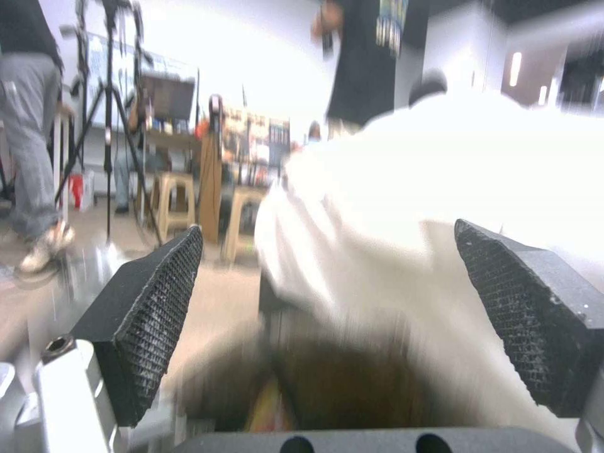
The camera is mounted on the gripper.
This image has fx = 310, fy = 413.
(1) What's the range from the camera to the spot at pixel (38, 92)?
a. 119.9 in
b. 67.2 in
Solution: b.
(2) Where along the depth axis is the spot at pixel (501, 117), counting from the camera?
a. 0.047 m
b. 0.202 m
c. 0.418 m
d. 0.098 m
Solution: c.
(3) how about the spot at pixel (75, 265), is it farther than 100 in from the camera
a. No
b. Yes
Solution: a.
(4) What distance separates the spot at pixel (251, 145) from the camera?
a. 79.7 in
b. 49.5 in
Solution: a.
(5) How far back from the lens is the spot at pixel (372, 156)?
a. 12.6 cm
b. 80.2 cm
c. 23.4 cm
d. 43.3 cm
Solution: d.
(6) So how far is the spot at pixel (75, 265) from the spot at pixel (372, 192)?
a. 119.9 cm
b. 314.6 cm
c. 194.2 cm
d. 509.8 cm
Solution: c.
